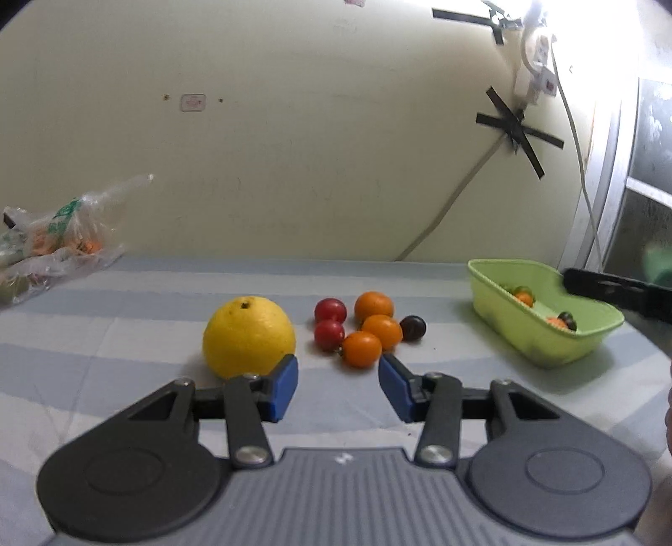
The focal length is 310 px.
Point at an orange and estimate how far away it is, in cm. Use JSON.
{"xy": [386, 329], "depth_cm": 26.7}
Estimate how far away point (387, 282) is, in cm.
42.0
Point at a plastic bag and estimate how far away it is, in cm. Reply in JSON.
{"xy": [78, 255], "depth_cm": 31.0}
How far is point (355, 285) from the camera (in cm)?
40.1
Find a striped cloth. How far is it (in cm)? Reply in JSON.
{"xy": [94, 344], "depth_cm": 21.9}
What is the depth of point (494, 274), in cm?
39.4
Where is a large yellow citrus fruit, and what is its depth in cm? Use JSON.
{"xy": [248, 334], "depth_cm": 19.9}
